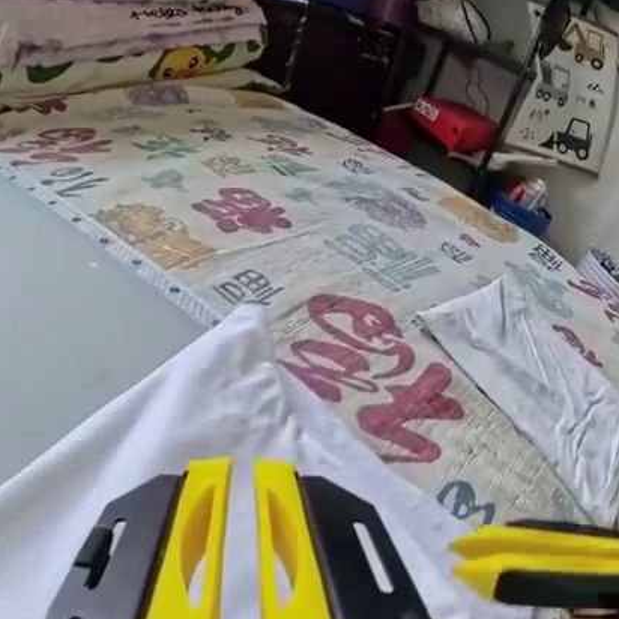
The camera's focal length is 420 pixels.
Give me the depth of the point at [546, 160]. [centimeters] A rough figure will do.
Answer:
Maybe 145 cm.
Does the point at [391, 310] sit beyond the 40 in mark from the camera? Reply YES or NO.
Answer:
NO.
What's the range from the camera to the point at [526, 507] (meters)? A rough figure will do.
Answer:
0.33 m, roughly.
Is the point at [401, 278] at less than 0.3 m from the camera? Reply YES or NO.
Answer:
NO.
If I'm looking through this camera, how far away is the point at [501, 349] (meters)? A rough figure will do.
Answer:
Depth: 0.48 m.
